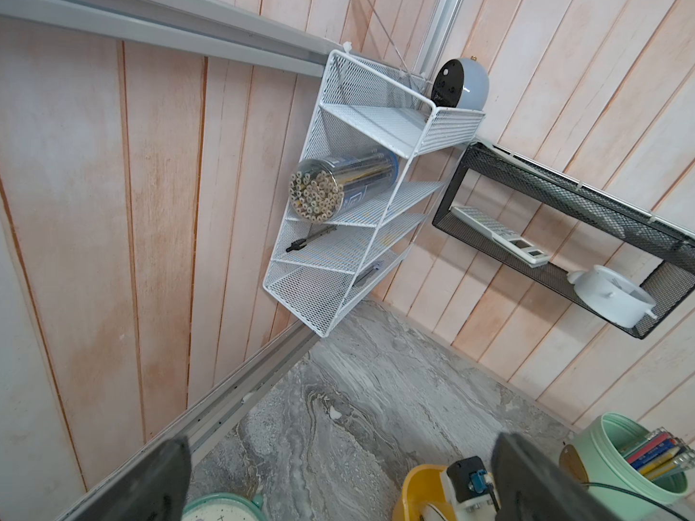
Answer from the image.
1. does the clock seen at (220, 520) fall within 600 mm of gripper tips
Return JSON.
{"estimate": true}
